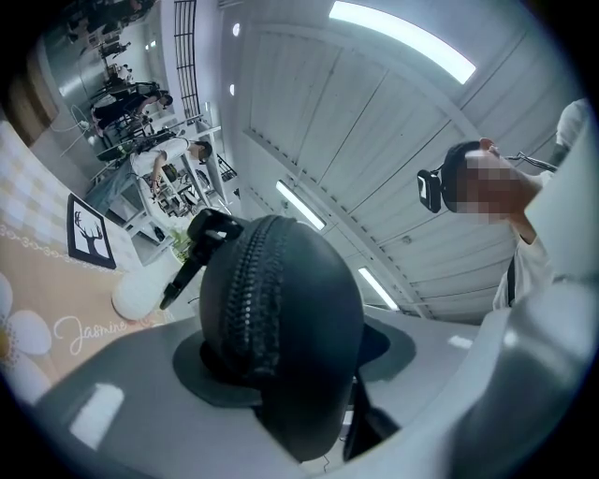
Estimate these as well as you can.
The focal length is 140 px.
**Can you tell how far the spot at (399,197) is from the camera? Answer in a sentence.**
Judging by eye, the spot at (399,197) is 1.51 m from the camera.

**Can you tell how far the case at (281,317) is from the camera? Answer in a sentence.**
Judging by eye, the case at (281,317) is 0.07 m from the camera.

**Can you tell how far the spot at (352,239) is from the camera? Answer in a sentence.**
Judging by eye, the spot at (352,239) is 2.43 m from the camera.

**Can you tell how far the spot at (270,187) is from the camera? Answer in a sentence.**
Judging by eye, the spot at (270,187) is 3.40 m from the camera.

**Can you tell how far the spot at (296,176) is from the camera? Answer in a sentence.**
Judging by eye, the spot at (296,176) is 2.30 m from the camera.

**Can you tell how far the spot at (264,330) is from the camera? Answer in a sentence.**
Judging by eye, the spot at (264,330) is 0.06 m from the camera.

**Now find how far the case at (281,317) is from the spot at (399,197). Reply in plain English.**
Straight-line distance, the spot at (399,197) to the case at (281,317): 2.04 m.

